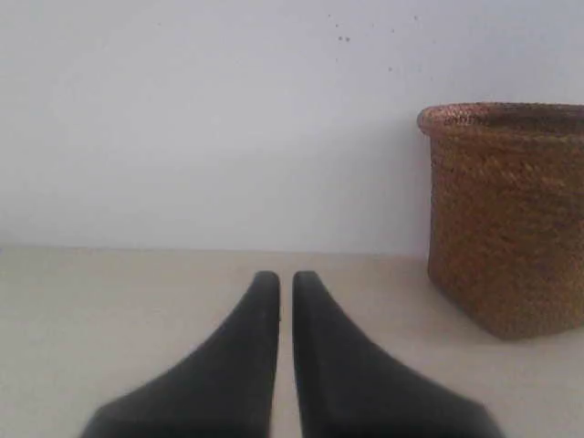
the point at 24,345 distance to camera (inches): 19.3
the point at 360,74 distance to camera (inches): 24.7
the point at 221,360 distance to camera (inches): 2.8
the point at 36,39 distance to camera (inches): 24.7
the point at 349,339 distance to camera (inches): 3.0
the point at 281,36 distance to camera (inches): 24.2
